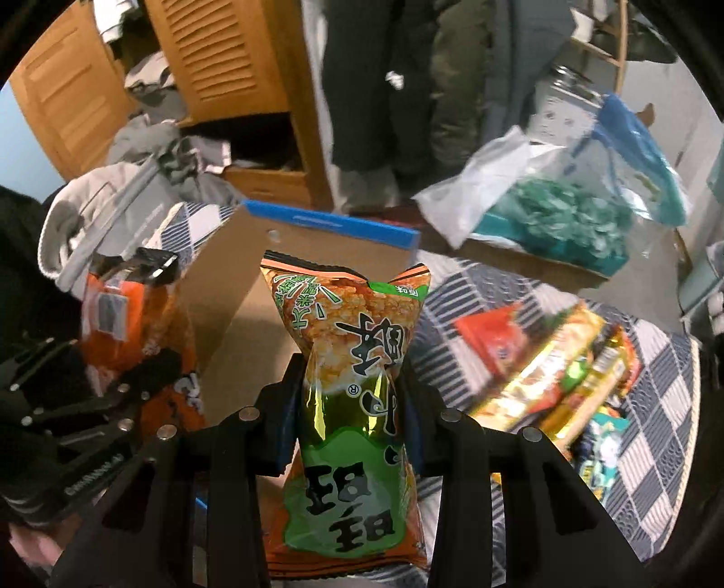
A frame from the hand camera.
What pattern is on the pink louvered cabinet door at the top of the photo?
It isn't pink; it's brown wood.
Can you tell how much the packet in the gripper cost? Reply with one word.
Unknown
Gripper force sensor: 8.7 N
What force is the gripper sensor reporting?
8.7 N
Say how far the box near [235, 290] is from the plastic bag near [543, 204]. (in millimetres) Leave out the unit.
459
Estimate the camera's range to the box near [235, 290]. (in millimetres) Leave out the unit.
354
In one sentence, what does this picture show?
A black gripper holds a shiny snack packet above an open cardboard box, with more packets on a patterned cloth and clothes and wooden furniture behind.
